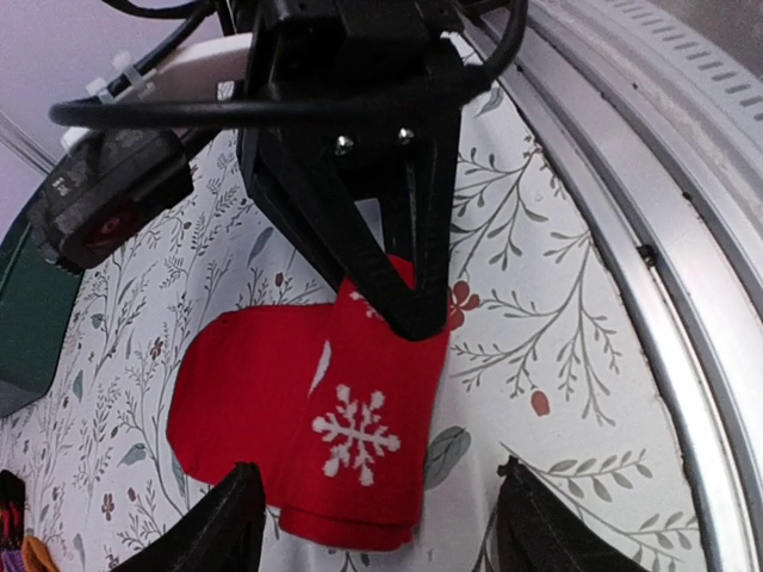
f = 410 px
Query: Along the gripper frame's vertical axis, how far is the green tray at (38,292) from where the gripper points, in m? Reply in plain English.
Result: The TCP, moving up or down in the gripper's own frame to center on the green tray at (38,292), needs to go 0.050 m down.
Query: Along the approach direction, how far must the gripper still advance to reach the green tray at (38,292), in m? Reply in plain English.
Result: The axial distance from the jaws to the green tray at (38,292) is 0.198 m.
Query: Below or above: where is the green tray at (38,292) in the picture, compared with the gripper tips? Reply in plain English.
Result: In the picture, the green tray at (38,292) is above the gripper tips.
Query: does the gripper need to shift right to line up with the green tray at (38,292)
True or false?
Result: False.
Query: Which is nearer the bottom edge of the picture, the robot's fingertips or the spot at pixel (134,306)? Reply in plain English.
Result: The robot's fingertips are nearer the bottom of the picture than the spot at pixel (134,306).
